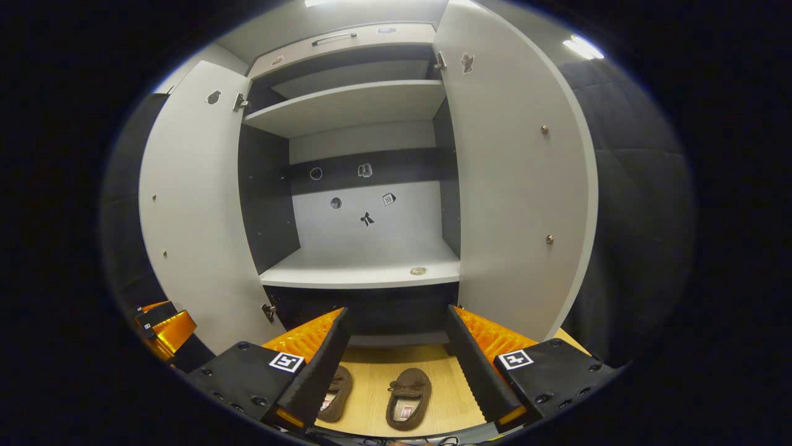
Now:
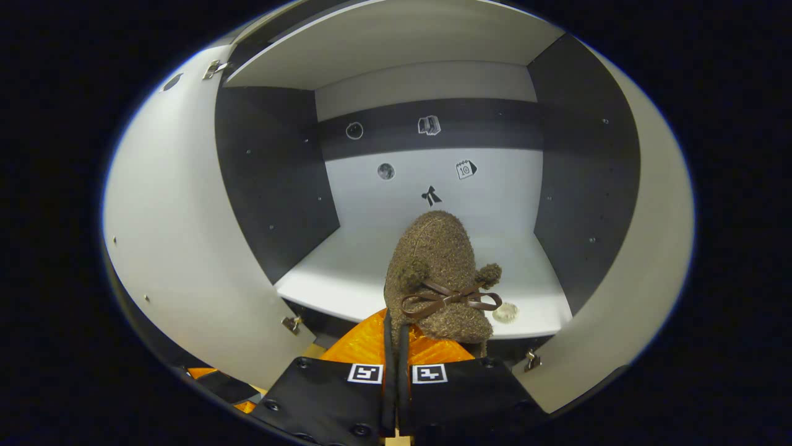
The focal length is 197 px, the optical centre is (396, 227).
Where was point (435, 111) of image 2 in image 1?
[369, 160]
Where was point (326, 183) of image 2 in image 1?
[292, 213]
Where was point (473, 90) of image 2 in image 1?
[394, 146]
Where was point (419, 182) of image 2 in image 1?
[358, 210]
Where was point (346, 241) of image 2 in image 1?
[307, 253]
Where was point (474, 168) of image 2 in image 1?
[394, 198]
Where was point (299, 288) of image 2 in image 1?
[277, 276]
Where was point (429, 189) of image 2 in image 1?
[365, 214]
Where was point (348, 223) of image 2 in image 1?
[307, 243]
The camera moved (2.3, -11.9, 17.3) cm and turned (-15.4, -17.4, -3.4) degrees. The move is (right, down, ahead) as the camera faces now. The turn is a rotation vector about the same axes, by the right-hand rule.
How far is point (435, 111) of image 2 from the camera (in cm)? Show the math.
Match in image 1: (369, 160)
Lens distortion: too large to triangulate
Estimated depth ~ 32.2 cm
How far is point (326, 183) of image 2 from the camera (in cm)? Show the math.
Match in image 1: (292, 213)
Lens distortion: too large to triangulate
Estimated depth ~ 46.4 cm
